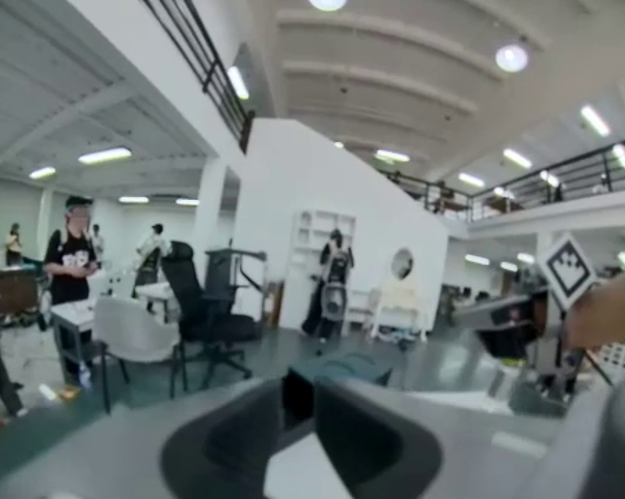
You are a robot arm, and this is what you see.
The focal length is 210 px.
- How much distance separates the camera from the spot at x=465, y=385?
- 174 centimetres
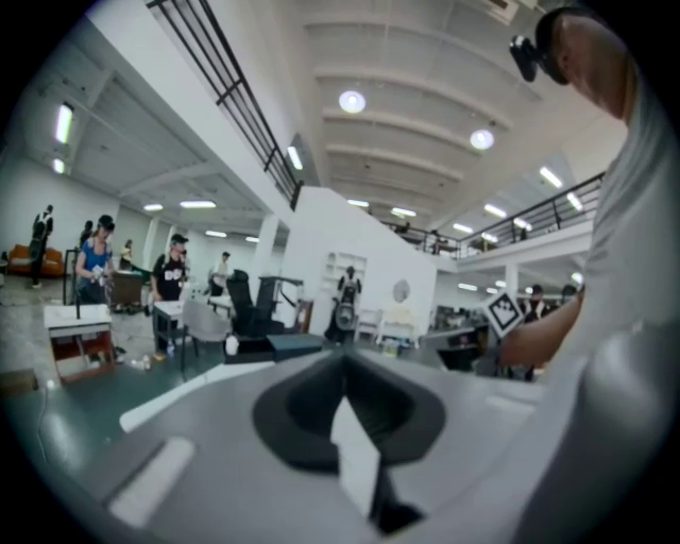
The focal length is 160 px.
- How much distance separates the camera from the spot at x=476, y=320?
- 25 centimetres
